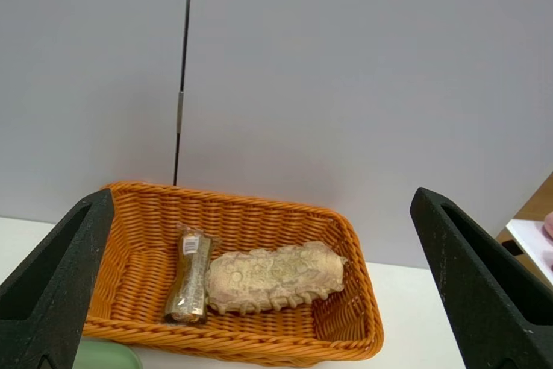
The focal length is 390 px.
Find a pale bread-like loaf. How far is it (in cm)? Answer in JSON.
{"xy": [260, 279], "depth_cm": 41.5}
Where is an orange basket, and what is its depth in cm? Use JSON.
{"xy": [327, 330], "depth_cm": 41.3}
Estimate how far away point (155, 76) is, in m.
0.374
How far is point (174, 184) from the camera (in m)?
0.464
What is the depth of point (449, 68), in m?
0.360
